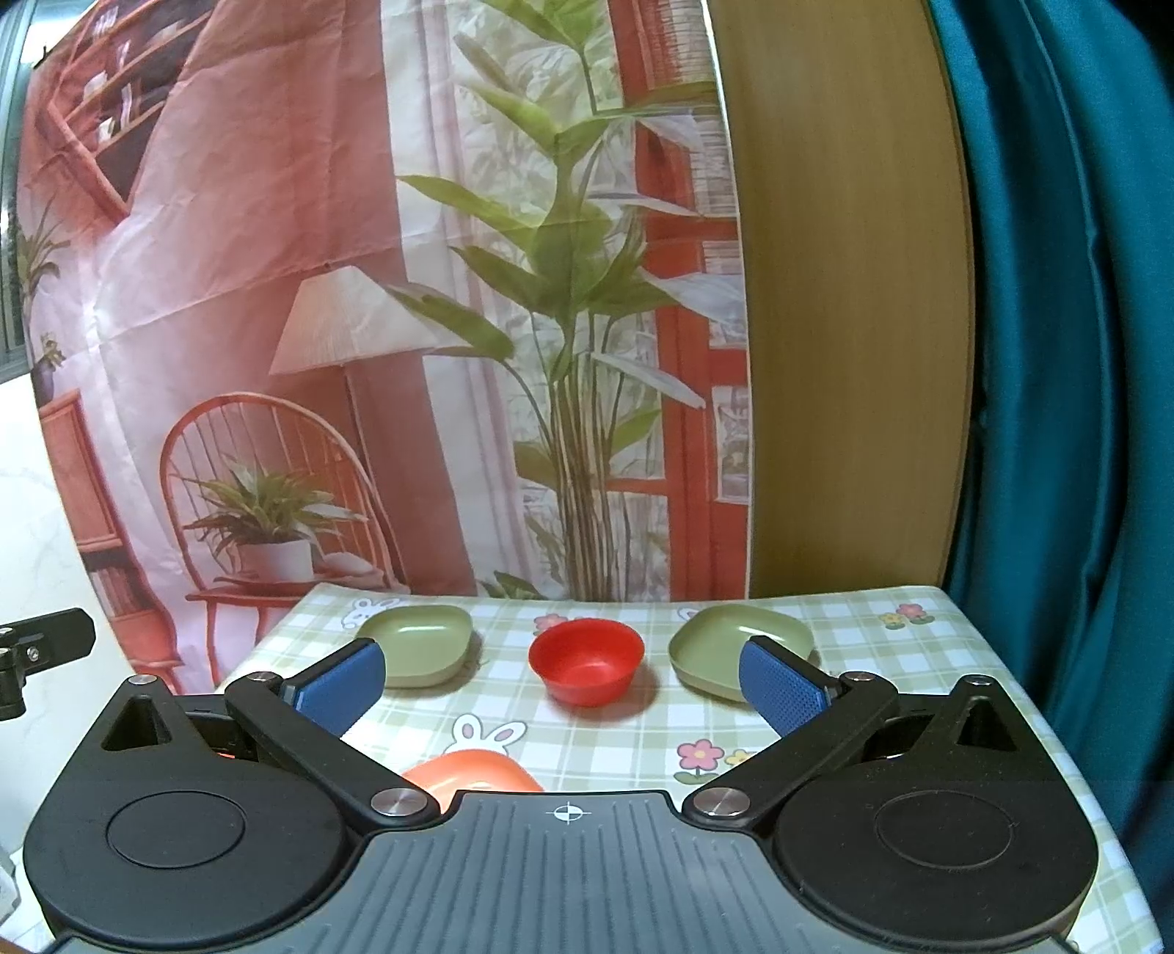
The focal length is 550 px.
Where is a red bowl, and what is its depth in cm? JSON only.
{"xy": [587, 660], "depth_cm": 58.2}
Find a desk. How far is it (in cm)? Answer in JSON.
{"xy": [916, 660], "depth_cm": 50.5}
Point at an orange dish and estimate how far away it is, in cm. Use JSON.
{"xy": [469, 773], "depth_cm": 41.7}
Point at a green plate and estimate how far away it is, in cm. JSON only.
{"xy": [420, 644], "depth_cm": 64.2}
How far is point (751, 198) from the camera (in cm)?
53.9
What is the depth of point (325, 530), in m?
0.778
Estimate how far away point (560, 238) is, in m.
0.564
